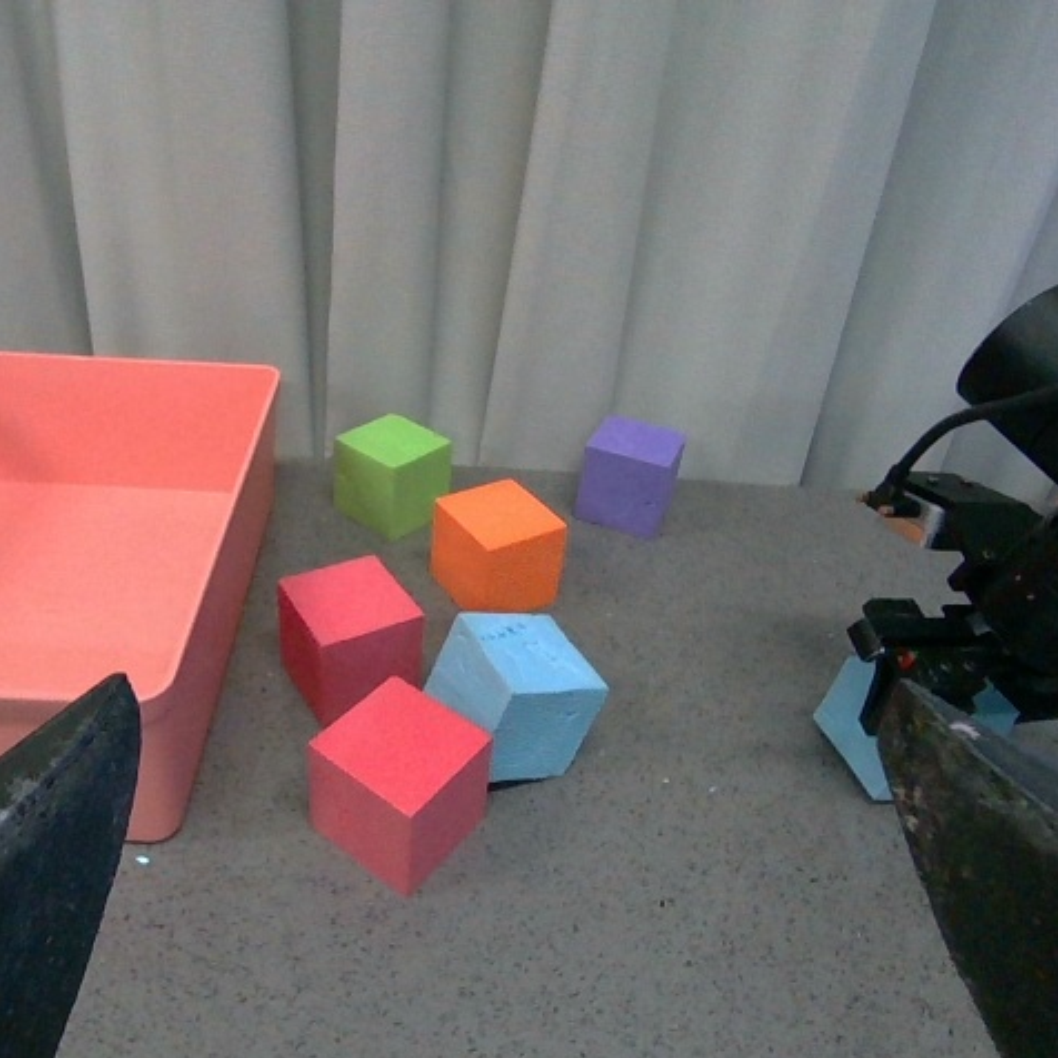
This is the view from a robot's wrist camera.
From the viewpoint of someone facing the lens, which side is the resting blue block at (839, 712) on when compared to the pink cube at (401, 767), left or right?

left

Is the strip of image to the left of the resting blue block at (839, 712) narrower than the strip to its right?

no

